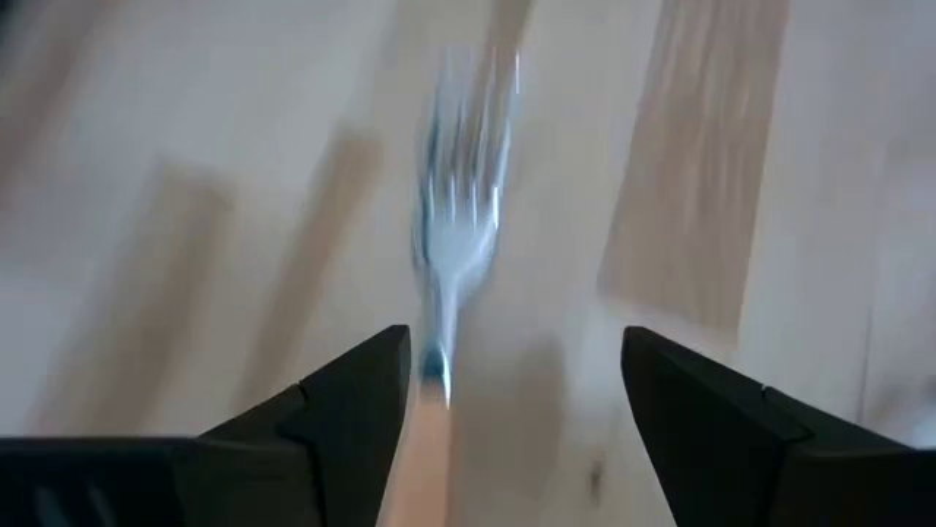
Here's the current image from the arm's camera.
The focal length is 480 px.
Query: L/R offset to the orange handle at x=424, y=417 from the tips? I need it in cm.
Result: 2.4 centimetres left
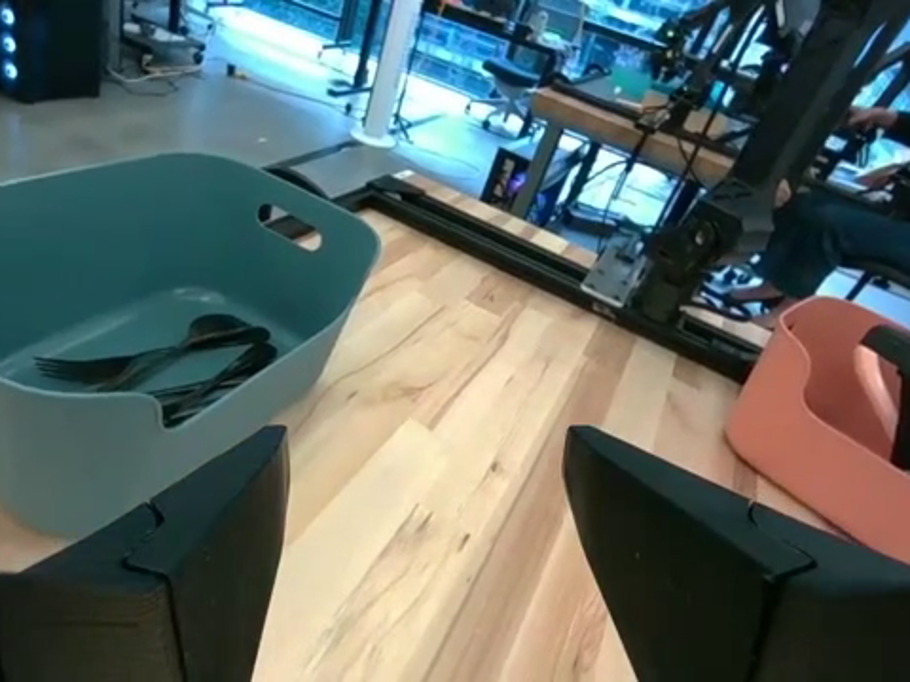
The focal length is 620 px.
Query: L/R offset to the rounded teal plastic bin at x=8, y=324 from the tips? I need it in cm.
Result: 23.9 centimetres left
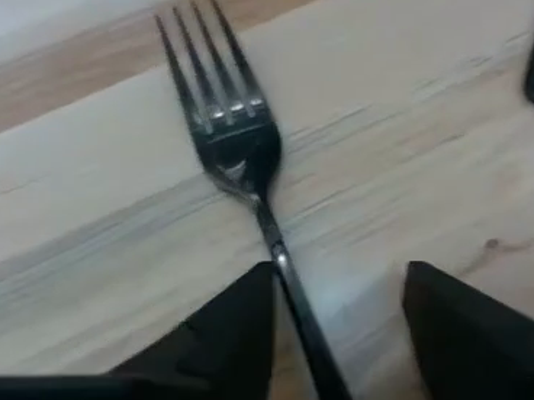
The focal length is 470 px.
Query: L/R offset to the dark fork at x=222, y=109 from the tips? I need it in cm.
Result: 2.9 centimetres left
